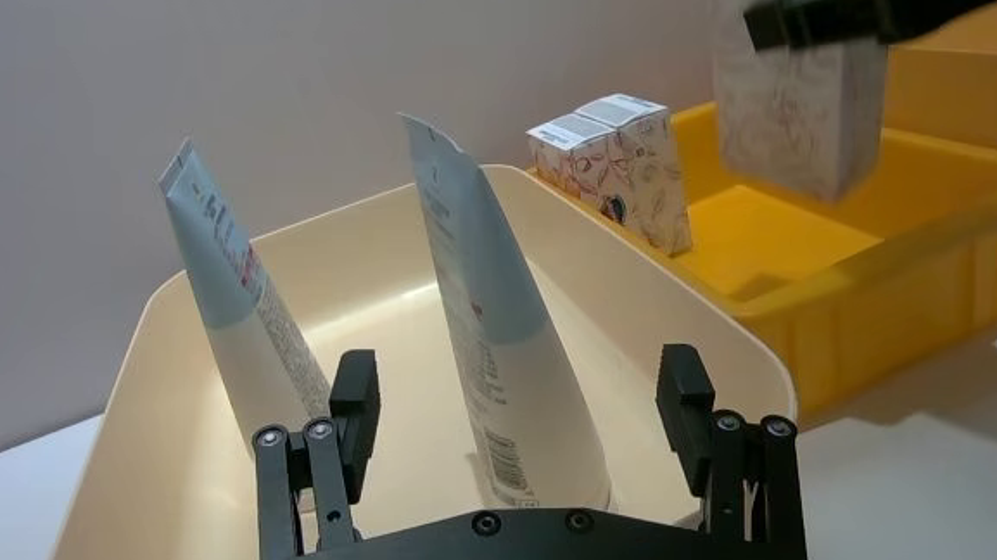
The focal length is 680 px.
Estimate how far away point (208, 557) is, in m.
0.308
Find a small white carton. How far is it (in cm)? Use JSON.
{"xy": [641, 121], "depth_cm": 40.4}
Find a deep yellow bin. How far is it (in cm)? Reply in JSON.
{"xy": [856, 286], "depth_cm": 26.6}
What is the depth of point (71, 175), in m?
0.418
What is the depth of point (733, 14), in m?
0.281
